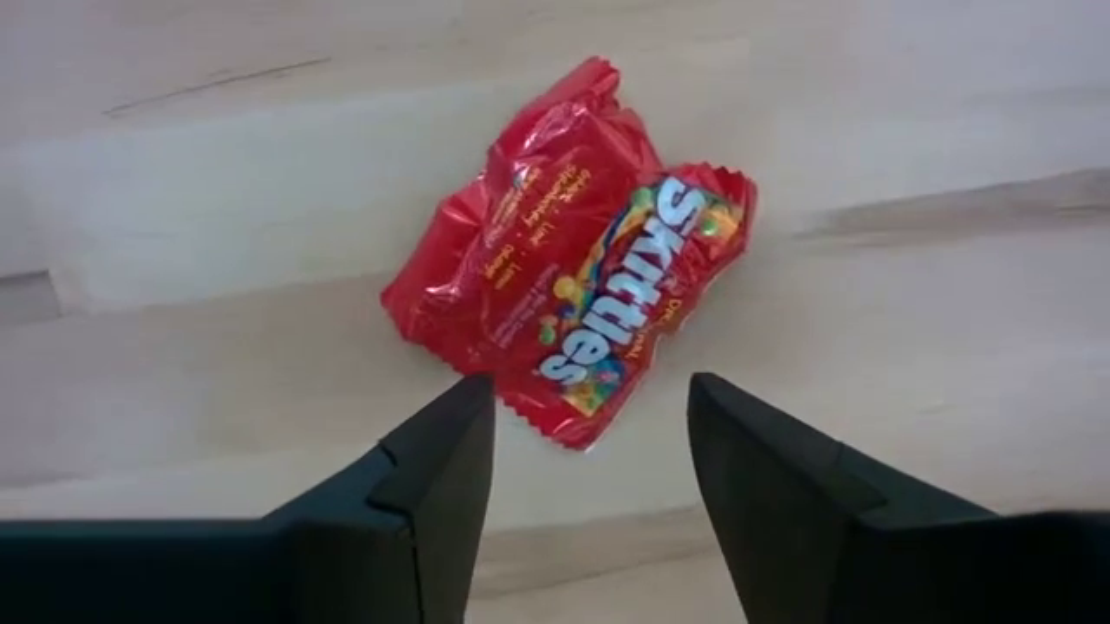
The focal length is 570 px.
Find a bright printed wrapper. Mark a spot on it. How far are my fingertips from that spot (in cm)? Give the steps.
Where the fingertips would meet: pixel (607, 406), depth ~ 10.9 cm
Bright printed wrapper: pixel (573, 253), depth ~ 13.1 cm
Forward = object depth - fingertip depth = 13.1 - 10.9 = 2.2 cm
Right of the fingertips ~ -0.6 cm
Down from the fingertips ~ -3.1 cm
Distance = sqrt(forward**2 + right**2 + down**2) = sqrt(2.2**2 + (-0.6)**2 + (-3.1)**2) = 3.8 cm
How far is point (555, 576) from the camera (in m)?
0.16
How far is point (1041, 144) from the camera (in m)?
0.14
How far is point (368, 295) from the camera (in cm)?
14.9
